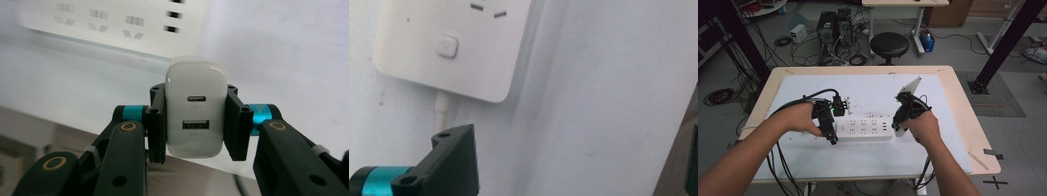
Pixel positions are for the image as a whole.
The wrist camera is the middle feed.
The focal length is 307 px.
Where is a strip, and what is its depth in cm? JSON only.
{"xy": [456, 28], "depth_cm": 18.3}
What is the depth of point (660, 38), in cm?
21.8
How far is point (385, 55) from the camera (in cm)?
18.4
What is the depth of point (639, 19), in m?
0.214
